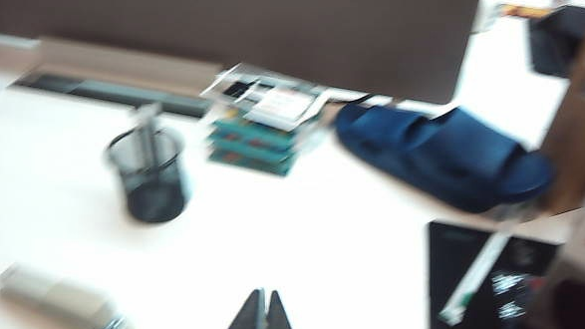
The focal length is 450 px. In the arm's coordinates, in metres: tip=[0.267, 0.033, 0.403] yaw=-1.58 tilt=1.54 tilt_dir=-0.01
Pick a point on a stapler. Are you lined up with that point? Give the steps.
Stapler: pixel (63, 306)
Going straight down, the gripper lands: below the image
Offset right in the image ≈ -0.217 m
Offset up in the image ≈ 0.207 m
Image right, in the arm's axes = (cos(yaw), sin(yaw)) = (cos(-1.58), sin(-1.58)) = (-0.009, -1.000)
Image up, in the arm's axes = (-sin(yaw), cos(yaw)) = (1.000, -0.009)
Move = offset right · image right + offset up · image up = -0.217 · (-0.009, -1.000) + 0.207 · (1.000, -0.009) = (0.209, 0.215) m
Target = tip + move = (0.267, 0.033) + (0.209, 0.215) = (0.476, 0.248) m
Distance to move = √(0.209² + 0.215²) = 0.300 m
Lined up (within 0.02 m)? 0.300 ≥ 0.02, so no
